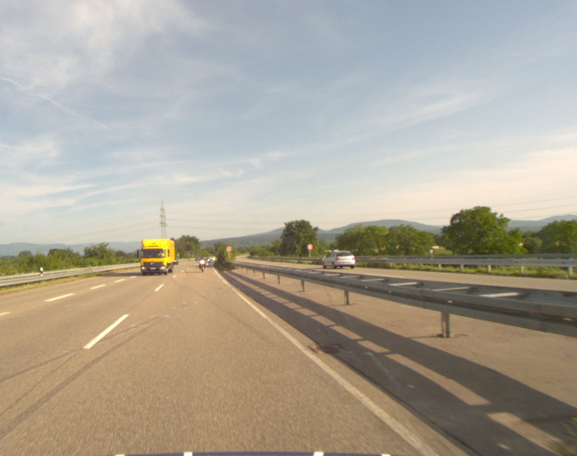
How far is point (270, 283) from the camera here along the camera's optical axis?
2063cm

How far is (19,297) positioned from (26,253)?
2422 cm

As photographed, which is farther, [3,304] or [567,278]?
[567,278]

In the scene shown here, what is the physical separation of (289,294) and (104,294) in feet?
27.7

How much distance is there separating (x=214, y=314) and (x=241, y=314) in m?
0.79

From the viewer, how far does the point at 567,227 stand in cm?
8703

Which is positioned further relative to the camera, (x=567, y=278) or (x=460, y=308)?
(x=567, y=278)

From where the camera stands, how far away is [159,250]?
33804 millimetres

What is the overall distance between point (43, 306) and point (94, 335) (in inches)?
249

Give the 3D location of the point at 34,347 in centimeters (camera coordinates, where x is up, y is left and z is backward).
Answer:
(-227, 485, -629)

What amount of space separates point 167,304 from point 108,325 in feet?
13.9

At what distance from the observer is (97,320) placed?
9387mm

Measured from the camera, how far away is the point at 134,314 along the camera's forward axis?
10479 millimetres

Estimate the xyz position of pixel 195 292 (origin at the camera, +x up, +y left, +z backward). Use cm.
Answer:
(-303, 453, -1776)

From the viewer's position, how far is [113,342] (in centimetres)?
690

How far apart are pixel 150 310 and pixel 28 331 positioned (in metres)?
4.03

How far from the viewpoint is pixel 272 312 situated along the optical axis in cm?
1122

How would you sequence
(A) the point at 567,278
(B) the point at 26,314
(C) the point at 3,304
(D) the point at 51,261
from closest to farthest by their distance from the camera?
(B) the point at 26,314 < (C) the point at 3,304 < (A) the point at 567,278 < (D) the point at 51,261

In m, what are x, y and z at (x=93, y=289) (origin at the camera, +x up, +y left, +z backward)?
(-3.25, 10.49, -18.77)

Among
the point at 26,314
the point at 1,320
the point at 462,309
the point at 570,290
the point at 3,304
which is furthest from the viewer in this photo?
the point at 570,290

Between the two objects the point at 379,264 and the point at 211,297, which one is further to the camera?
the point at 379,264

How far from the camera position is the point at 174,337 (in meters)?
7.57

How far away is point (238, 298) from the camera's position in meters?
14.9
